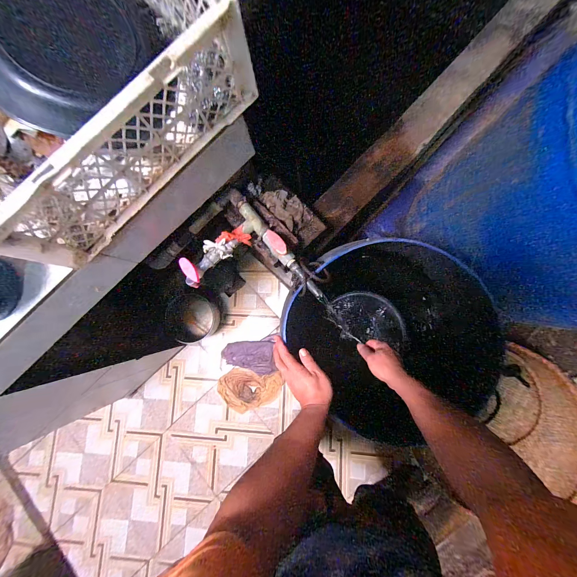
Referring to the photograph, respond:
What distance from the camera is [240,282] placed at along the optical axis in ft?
4.281

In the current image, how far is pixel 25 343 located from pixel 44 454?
4.339ft

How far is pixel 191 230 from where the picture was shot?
57.8cm

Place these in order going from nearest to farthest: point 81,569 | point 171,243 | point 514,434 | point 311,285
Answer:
point 311,285 < point 171,243 < point 514,434 < point 81,569

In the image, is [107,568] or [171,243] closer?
[171,243]

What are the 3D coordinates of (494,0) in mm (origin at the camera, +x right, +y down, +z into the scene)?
(551, -772, 656)

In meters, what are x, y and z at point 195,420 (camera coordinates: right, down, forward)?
(-0.471, 0.670, 1.239)

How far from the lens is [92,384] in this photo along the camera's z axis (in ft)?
3.089

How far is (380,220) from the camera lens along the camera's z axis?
0.952 metres

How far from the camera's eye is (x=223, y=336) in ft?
4.224

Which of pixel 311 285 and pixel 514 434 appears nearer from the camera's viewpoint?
pixel 311 285

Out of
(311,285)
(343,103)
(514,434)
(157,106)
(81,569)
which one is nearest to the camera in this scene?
(157,106)

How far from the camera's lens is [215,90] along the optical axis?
13.72 inches

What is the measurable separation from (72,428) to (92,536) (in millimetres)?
500

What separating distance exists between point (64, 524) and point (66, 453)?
0.300 m

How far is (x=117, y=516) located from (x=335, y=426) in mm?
1137

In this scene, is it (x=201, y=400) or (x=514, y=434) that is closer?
(x=514, y=434)

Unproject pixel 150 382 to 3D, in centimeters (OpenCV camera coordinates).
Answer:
(-71.9, 49.0, 127.1)

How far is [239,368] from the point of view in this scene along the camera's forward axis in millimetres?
1252

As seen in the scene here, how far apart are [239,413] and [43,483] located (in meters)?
1.038

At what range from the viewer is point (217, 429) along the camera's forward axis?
4.020 ft

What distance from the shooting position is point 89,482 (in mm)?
1221

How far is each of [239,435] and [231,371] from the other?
31.2cm
